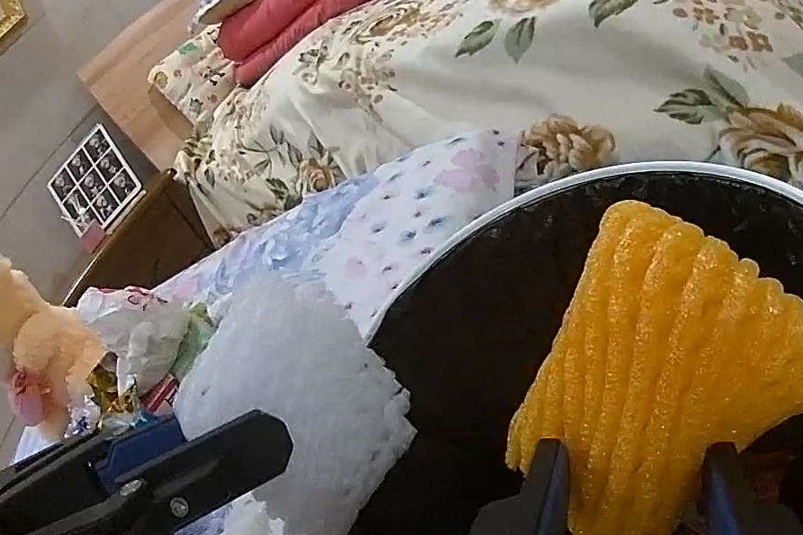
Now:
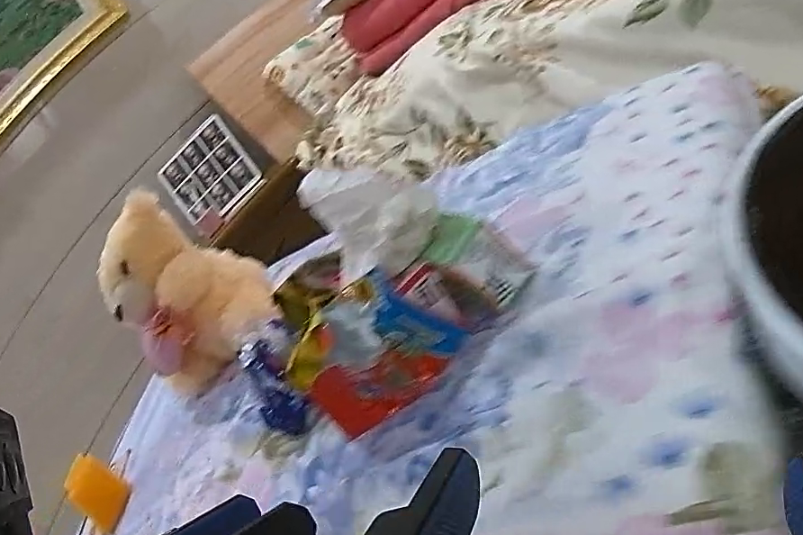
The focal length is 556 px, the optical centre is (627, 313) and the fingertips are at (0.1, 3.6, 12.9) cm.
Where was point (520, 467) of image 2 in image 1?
out of view
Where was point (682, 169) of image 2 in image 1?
[392, 280]
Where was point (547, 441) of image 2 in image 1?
out of view
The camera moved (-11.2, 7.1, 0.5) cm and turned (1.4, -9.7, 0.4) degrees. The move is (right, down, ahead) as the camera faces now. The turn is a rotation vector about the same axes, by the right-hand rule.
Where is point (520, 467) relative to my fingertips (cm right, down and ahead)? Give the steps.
Match in image 1: out of view, so can't triangulate
Depth ≈ 21.2 cm
Right of the camera ≈ -4.2 cm
Down from the camera ≈ 6.1 cm
Offset = (right, down, depth) - fingertips = (-4.2, 6.1, 21.2) - (0.1, 3.6, 12.9) = (-4.3, 2.5, 8.3) cm
Between the fingers? no
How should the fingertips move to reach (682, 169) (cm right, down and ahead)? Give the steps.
Match in image 1: (392, 280)
Lens distortion: too large to triangulate
Depth ≈ 30.8 cm
Right of the camera ≈ 3.2 cm
Down from the camera ≈ -8.2 cm
Offset = (right, down, depth) - fingertips = (3.2, -8.2, 30.8) - (0.1, 3.6, 12.9) = (3.1, -11.8, 17.9) cm
Between the fingers? no
